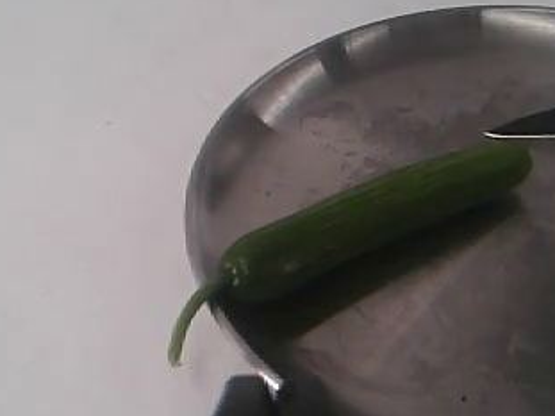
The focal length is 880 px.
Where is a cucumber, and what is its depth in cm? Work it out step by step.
Position in the image: (400, 202)
Edges: (179, 316), (511, 142)
Size in pixels = sqrt((511 - 179)^2 + (316 - 142)^2) = 375 px
Physical size: about 14.3 cm
Depth = focal length * physical size / size in pixels = 880 * 14.3 / 375 = 33.6 cm
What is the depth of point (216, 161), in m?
0.36
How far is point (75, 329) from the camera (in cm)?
30.8
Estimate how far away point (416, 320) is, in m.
0.29
